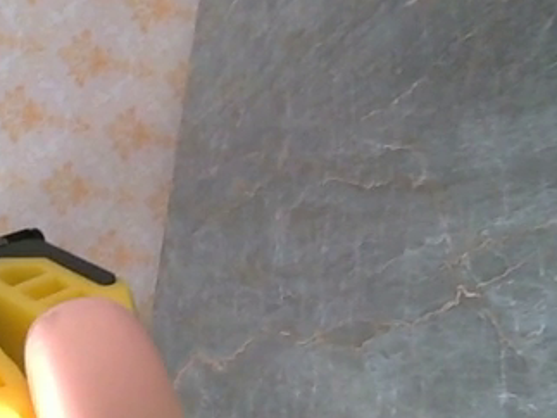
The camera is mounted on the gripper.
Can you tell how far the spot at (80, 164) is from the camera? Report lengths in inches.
Somewhere near 29.6in.

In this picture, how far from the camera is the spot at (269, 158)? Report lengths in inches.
Looks like 20.4in.

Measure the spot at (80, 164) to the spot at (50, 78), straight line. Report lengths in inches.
Roughly 3.8in.

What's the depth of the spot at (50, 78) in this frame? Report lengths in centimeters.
72.8cm or so.

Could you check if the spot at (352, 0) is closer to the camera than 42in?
Yes.

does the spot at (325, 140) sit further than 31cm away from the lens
Yes.

